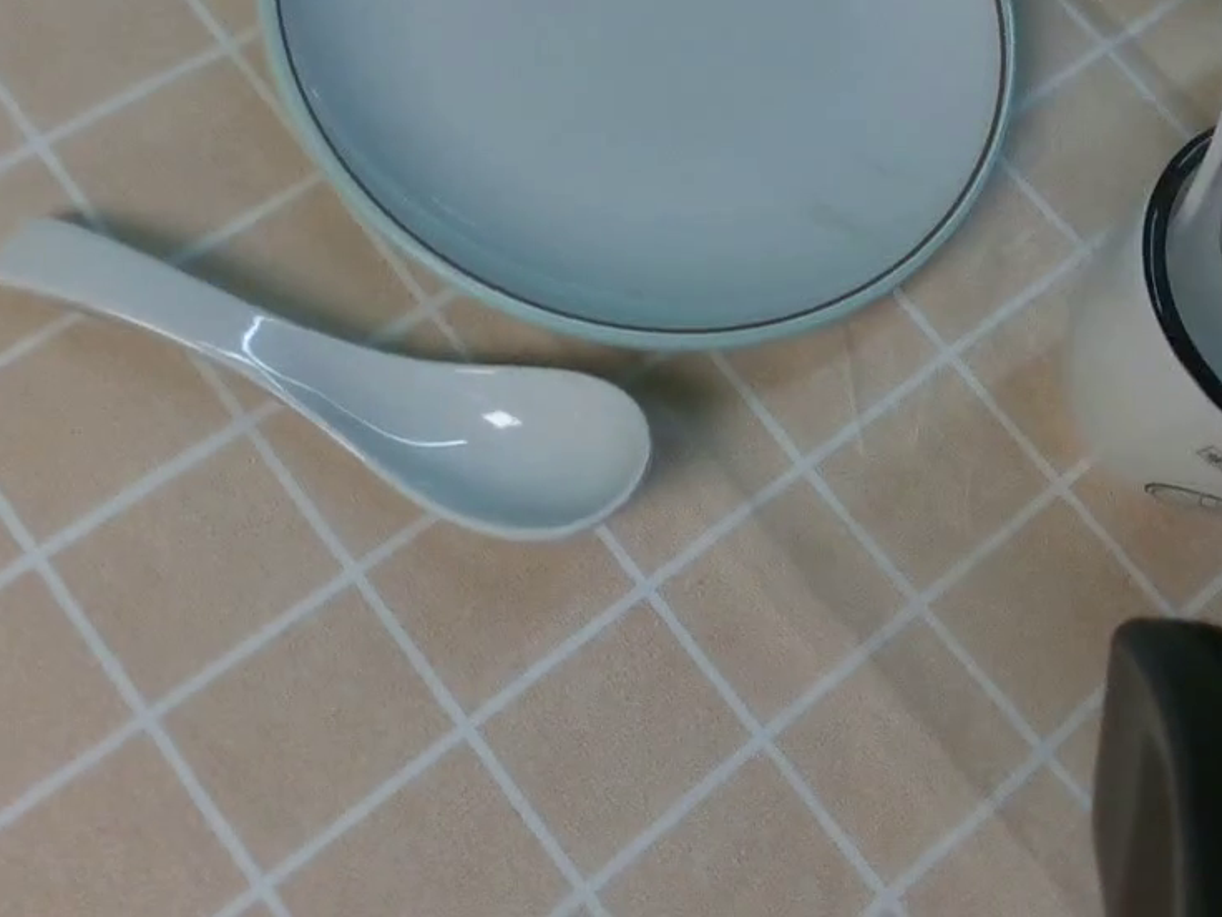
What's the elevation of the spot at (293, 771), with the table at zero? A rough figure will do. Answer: about 0cm
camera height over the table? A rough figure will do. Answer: about 31cm
